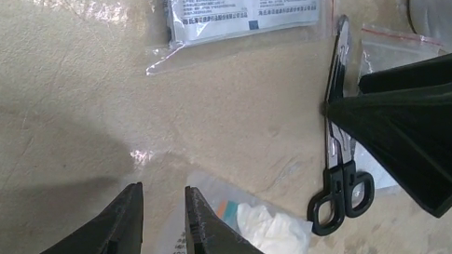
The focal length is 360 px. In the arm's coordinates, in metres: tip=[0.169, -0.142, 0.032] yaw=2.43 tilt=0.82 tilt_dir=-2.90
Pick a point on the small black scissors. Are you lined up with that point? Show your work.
Small black scissors: at (341, 176)
Where the gripper would land, going straight down: (138, 176)
Offset right in the image ≈ 0.150 m
Offset up in the image ≈ -0.024 m
Image right, in the arm's axes = (cos(yaw), sin(yaw)) = (cos(2.43), sin(2.43)) = (-0.757, 0.653)
Image up, in the arm's axes = (-sin(yaw), cos(yaw)) = (-0.653, -0.757)
Move = offset right · image right + offset up · image up = 0.150 · (-0.757, 0.653) + (-0.024) · (-0.653, -0.757) = (-0.098, 0.116) m
Goal = tip + move = (0.169, -0.142) + (-0.098, 0.116) = (0.071, -0.026) m
Length of the move = √((-0.098)² + 0.116²) = 0.152 m
Lined up (within 0.02 m)? 0.152 ≥ 0.02, so no
